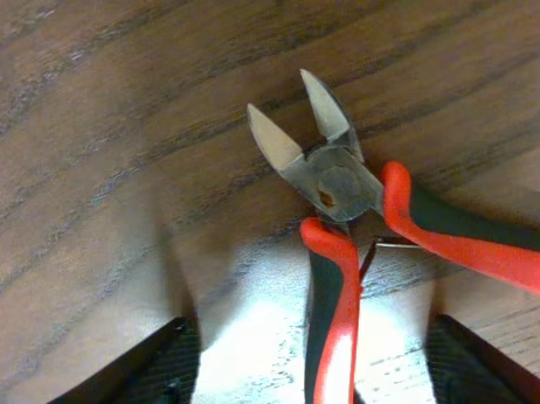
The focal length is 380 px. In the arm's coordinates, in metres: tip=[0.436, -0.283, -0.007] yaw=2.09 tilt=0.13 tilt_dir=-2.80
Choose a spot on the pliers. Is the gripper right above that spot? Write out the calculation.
Pliers: at (503, 250)
Going straight down, the gripper lands at: (305, 347)
Gap right in the picture ≈ 0.039 m
Gap up in the picture ≈ 0.032 m
Picture right, in the arm's axes = (cos(yaw), sin(yaw)) = (cos(2.09), sin(2.09)) = (-0.496, 0.868)
Picture up, in the arm's axes = (-sin(yaw), cos(yaw)) = (-0.868, -0.496)
Move = gap right × picture right + gap up × picture up = 0.039 × (-0.496, 0.868) + 0.032 × (-0.868, -0.496) = (-0.047, 0.018) m
Target = tip + move = (0.436, -0.283) + (-0.047, 0.018) = (0.389, -0.265) m
Distance to move = √((-0.047)² + 0.018²) = 0.050 m
Lined up (within 0.02 m)? 0.050 ≥ 0.02, so no
